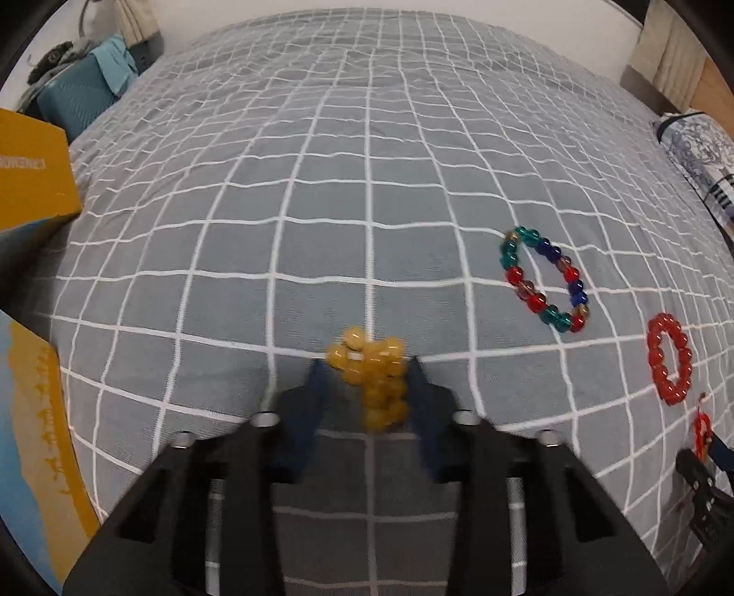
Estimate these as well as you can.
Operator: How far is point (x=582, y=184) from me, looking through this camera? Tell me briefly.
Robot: 19.7cm or so.
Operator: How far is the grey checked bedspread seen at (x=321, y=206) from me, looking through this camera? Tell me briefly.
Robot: 15.8cm or so.
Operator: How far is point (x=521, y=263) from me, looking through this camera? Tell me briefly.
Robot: 14.3cm or so.
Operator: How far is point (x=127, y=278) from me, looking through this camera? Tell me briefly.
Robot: 13.3cm or so.
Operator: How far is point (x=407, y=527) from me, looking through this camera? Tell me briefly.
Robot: 8.5cm or so.
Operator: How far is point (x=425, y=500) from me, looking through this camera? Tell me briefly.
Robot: 9.0cm or so.
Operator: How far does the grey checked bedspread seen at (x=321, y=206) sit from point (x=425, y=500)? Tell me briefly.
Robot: I get 15.9cm.
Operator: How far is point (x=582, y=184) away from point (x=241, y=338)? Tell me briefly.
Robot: Close to 30.9cm.
